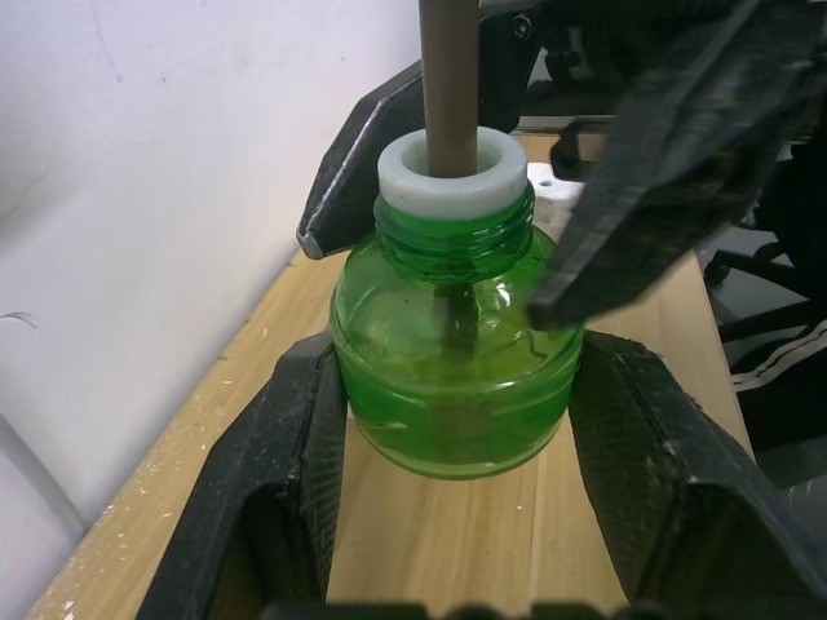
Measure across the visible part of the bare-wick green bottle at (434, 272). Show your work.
Physical size ≈ 5.5 cm
Endpoints: (392, 142), (500, 471)
Apparent size = √((500 - 392)² + (471 - 142)²) = 346 px
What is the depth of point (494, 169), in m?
0.066
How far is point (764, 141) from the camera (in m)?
0.066
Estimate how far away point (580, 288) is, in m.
0.074
